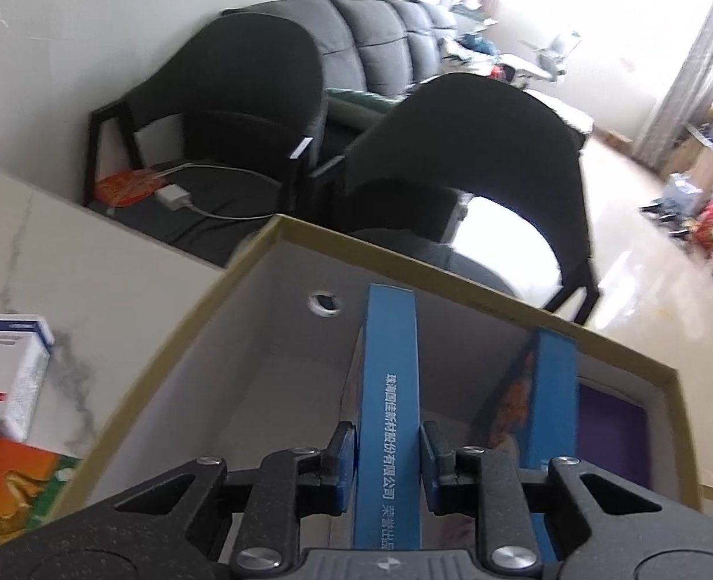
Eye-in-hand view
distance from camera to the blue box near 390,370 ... 0.14 m
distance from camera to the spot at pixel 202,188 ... 0.96 m
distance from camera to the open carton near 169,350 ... 0.16 m
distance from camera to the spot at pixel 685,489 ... 0.15 m
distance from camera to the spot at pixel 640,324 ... 1.69 m
